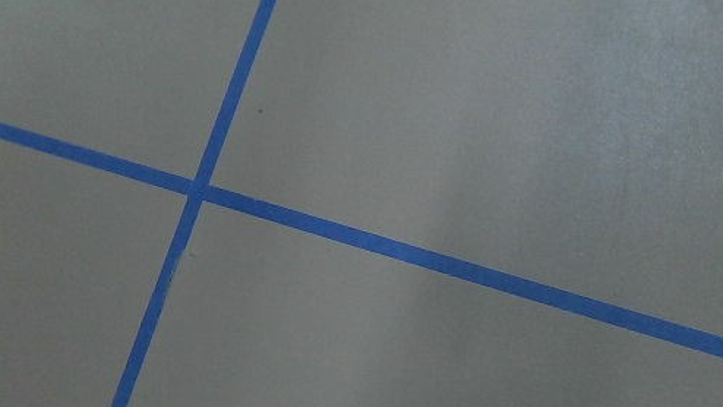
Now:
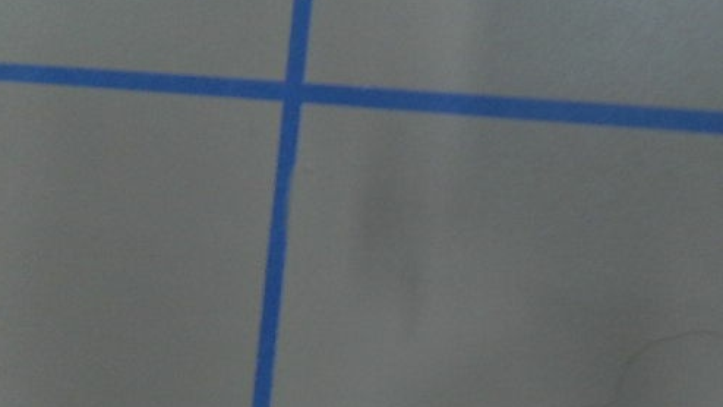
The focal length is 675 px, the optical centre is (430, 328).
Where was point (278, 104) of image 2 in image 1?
[184, 198]
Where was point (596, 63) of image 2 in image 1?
[432, 224]
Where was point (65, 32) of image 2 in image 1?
[29, 102]
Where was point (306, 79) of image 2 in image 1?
[210, 183]
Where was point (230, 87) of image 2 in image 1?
[149, 176]
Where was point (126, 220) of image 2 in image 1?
[35, 262]
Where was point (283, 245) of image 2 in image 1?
[158, 311]
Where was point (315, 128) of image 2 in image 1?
[207, 223]
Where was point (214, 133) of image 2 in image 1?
[126, 209]
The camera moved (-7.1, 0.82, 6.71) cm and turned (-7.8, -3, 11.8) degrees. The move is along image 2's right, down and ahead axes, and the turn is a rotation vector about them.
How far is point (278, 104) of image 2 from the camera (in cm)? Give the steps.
In image 1: (184, 198)
Lens distortion: small
Without the rotation = (184, 198) rotated by (7.8, 3, -11.8) degrees = (185, 155)
Shift in x = 185 - 278 = -93 px
Pixels from centre = 185 - 430 = -245 px
Depth = (focal length * move right - pixels from centre * move ahead) / shift = (675 * (-7.1) - (-245) * 6.71) / (-93) = (-4792.5 - (-1643.95)) / (-93) = -3148.55 / (-93) = 33.9 cm
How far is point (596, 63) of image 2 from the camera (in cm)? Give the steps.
In image 1: (432, 224)
Lens distortion: small
Without the rotation = (432, 224) rotated by (7.8, 3, -11.8) degrees = (436, 126)
Shift in x = 436 - 596 = -160 px
Pixels from centre = 436 - 430 = 6 px
Depth = (focal length * move right - pixels from centre * move ahead) / shift = (675 * (-7.1) - 6 * 6.71) / (-160) = (-4792.5 - 40.26) / (-160) = -4832.76 / (-160) = 30.2 cm
